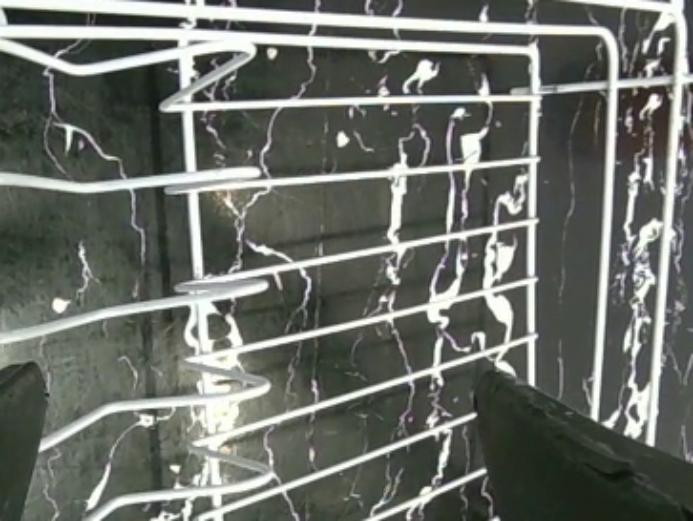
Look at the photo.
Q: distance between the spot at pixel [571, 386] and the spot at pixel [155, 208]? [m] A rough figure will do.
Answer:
~0.29m
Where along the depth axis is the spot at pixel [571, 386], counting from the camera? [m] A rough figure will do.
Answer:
~0.45m
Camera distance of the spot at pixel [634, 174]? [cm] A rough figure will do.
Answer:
~46cm
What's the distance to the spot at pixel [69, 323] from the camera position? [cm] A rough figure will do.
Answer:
~25cm
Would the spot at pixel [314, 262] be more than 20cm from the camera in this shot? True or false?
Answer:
True
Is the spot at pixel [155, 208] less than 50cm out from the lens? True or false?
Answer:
True
